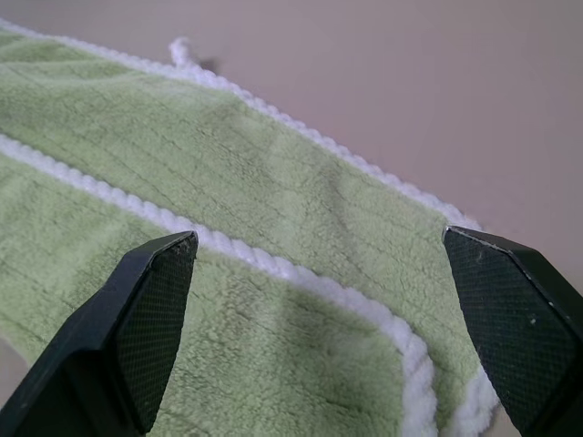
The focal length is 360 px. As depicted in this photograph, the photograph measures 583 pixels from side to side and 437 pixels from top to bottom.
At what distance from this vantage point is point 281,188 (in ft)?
0.505

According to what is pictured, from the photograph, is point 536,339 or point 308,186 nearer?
point 536,339

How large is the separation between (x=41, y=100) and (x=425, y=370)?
0.204 m

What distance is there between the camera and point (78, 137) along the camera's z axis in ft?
0.554

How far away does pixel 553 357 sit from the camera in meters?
0.060

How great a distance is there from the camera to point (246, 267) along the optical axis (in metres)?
0.134

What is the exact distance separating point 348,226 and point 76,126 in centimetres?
13.7

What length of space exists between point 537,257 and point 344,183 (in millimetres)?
91

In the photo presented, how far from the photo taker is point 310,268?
13.4 cm

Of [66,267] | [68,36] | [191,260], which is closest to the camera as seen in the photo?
[191,260]

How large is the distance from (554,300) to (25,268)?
0.542 ft

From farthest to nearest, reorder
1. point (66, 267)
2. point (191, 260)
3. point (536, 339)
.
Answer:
point (66, 267) → point (191, 260) → point (536, 339)

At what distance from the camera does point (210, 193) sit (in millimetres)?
152

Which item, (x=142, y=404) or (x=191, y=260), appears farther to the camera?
(x=191, y=260)

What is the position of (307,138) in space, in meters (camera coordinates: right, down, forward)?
(0.010, -0.037, 0.168)

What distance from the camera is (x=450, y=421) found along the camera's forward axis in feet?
0.358

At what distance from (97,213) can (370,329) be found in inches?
4.59

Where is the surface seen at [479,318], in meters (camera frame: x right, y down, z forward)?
(0.045, 0.023, 0.083)

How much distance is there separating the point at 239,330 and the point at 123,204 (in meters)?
0.073

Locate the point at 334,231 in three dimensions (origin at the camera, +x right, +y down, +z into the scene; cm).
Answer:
(1.9, 0.5, 14.3)

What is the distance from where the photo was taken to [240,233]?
144mm

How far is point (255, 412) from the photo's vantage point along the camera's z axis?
0.110 meters

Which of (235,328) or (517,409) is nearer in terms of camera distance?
(517,409)
